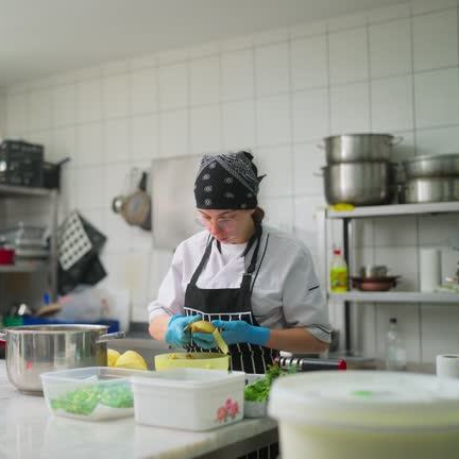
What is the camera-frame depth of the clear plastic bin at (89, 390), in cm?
153.7
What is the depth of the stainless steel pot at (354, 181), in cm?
366.0
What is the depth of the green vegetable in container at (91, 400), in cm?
152.6
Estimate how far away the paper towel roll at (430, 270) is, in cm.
362.5
